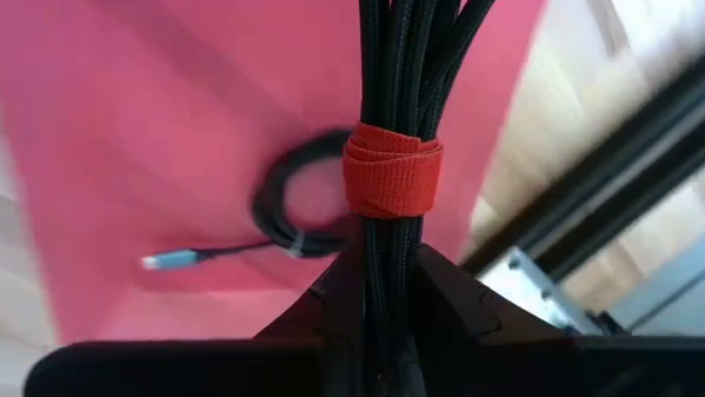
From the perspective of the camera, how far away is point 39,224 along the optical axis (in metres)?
0.212

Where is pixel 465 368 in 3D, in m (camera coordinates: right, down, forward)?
(0.018, 0.028, 0.062)

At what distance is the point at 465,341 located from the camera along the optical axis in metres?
0.062

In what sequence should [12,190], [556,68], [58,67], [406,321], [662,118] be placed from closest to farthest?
[406,321]
[58,67]
[12,190]
[556,68]
[662,118]

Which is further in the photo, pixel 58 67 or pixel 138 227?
pixel 138 227

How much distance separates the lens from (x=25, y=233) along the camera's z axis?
0.696 ft

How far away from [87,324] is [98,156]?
0.122 m

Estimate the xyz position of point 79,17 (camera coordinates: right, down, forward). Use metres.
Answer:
(-0.122, -0.081, 0.171)

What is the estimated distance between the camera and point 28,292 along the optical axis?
0.230 meters

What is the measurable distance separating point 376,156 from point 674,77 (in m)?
0.295

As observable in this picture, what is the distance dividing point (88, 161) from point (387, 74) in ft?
0.628

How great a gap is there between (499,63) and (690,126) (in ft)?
0.574

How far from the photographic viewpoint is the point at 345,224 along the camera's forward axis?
0.841ft

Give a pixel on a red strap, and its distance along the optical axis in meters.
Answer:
(392,173), 0.080 meters

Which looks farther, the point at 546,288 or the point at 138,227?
the point at 546,288

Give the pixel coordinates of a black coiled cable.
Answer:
(291,211)

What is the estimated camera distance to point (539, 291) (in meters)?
0.298

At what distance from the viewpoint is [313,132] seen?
0.221 metres

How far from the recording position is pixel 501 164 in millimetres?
263
